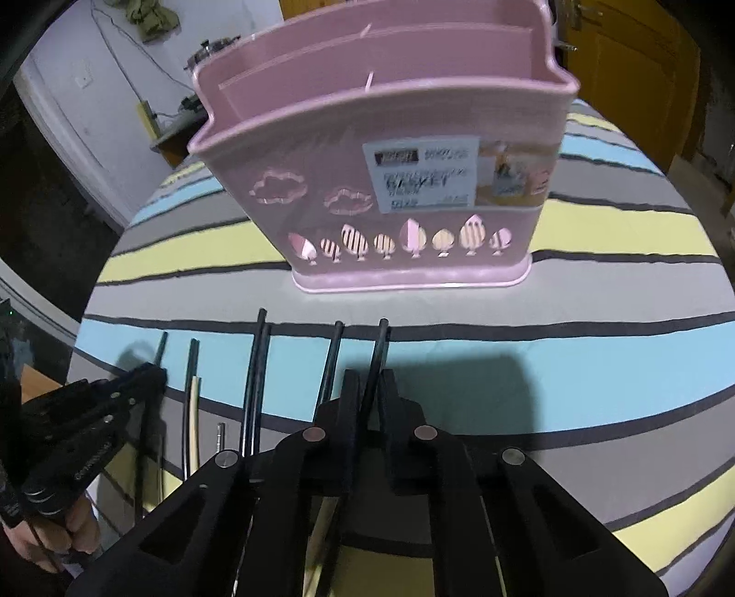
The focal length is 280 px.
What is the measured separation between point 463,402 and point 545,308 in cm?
6.4

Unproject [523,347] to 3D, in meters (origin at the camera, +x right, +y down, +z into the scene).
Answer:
(0.073, 0.019, 0.116)

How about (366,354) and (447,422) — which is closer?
(447,422)

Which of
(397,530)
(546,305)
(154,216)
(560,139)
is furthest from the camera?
(154,216)

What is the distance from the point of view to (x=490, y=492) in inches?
2.41

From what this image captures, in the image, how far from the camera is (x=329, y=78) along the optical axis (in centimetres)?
8.9

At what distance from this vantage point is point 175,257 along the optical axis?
0.23 metres

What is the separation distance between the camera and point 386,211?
110 mm

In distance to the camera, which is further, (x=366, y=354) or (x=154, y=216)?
(x=154, y=216)

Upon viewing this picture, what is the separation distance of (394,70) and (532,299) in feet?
0.41

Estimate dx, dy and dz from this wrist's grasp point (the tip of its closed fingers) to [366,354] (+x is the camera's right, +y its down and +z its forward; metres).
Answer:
(-0.001, -0.014, 0.006)

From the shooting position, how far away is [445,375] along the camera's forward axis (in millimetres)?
121

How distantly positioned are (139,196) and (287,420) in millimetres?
1455

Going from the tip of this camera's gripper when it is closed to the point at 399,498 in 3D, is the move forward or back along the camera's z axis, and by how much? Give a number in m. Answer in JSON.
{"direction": "back", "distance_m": 0.029}

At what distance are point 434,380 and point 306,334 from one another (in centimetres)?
7.1

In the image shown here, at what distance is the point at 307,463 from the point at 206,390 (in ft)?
0.37

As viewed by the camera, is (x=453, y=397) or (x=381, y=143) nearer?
(x=381, y=143)

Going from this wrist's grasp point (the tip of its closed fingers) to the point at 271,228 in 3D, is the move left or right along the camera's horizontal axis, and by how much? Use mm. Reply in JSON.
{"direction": "left", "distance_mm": 46}

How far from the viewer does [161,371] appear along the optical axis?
0.16 metres

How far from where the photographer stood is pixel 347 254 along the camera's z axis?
14.0 cm

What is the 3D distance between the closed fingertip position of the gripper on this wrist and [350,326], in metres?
0.03

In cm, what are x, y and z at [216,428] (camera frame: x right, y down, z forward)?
(-8.6, 6.9, 13.5)

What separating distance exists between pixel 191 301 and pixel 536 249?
242mm

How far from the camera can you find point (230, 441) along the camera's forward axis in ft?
0.43

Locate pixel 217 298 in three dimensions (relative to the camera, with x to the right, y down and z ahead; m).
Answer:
(-0.106, -0.006, 0.183)

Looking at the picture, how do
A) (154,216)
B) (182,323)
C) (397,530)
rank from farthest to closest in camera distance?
(154,216) > (182,323) > (397,530)

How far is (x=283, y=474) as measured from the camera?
0.06 m
